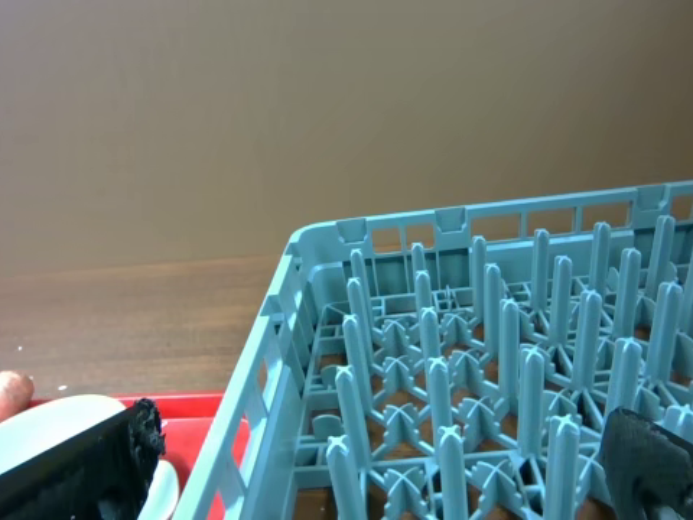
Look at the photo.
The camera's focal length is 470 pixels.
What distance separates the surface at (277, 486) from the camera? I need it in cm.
The surface at (277, 486) sits 27.7cm from the camera.
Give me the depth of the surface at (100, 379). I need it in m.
From where the picture was taken, the surface at (100, 379) is about 0.460m away.
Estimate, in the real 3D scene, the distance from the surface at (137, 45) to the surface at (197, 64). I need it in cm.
The Euclidean distance from the surface at (137, 45) to the surface at (197, 64) measures 7.2cm.
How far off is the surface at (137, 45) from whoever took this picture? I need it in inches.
Seen from the camera, the surface at (137, 45) lies at a depth of 22.6in.
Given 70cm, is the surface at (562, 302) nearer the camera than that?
yes
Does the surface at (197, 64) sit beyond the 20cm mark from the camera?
yes
